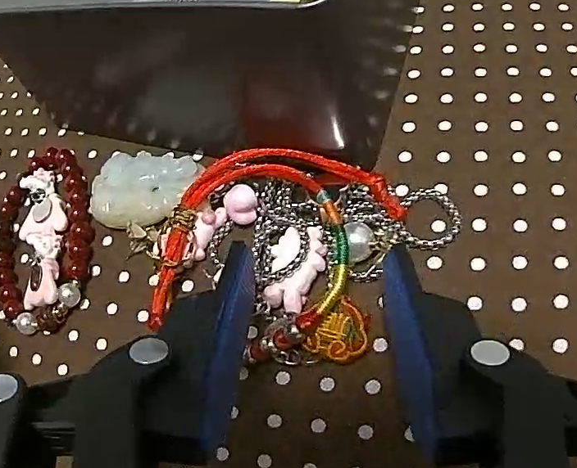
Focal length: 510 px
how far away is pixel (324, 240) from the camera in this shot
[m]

approximately 0.142 metres

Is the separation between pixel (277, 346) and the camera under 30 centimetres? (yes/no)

yes

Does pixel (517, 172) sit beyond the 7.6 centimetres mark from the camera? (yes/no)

yes

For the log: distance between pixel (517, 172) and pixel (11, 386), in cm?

approximately 13.9 centimetres

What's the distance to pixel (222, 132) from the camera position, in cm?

approximately 15.5 centimetres

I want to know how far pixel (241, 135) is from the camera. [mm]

approximately 153 millimetres

